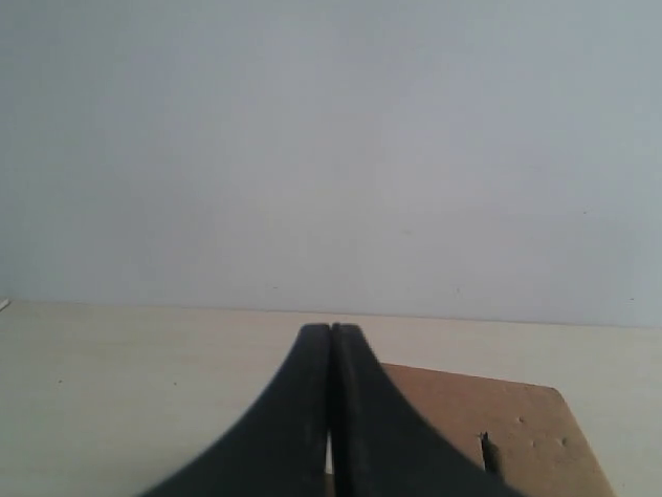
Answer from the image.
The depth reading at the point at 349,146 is 623 millimeters.
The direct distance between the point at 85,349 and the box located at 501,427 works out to 460 millimeters.
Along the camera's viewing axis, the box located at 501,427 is 338 millimeters out.
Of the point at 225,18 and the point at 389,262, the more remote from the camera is the point at 389,262.
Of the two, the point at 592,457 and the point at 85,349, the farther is the point at 85,349.
